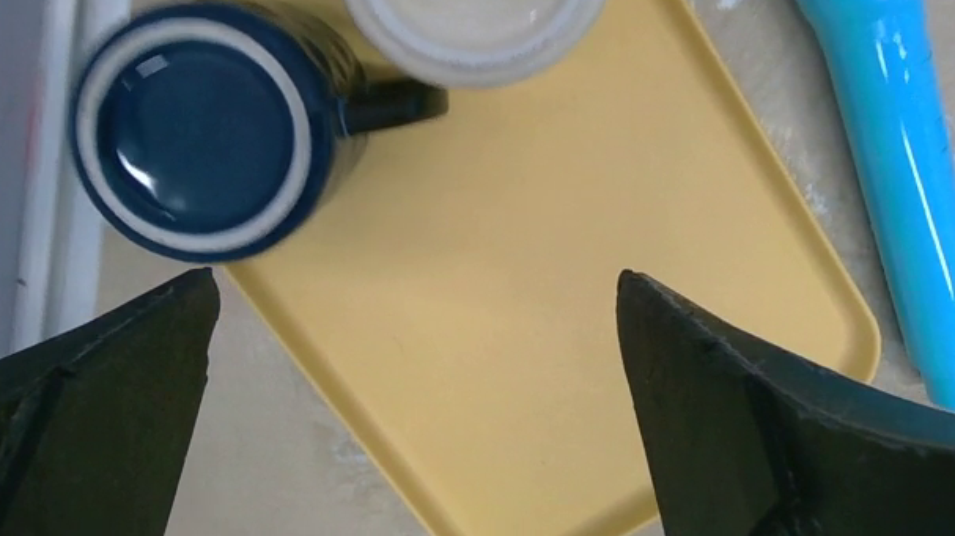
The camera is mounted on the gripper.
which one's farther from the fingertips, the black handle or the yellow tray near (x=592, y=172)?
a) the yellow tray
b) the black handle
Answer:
a
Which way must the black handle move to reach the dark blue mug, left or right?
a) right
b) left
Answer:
b
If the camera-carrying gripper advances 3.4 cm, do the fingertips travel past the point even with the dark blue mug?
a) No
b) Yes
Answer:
a
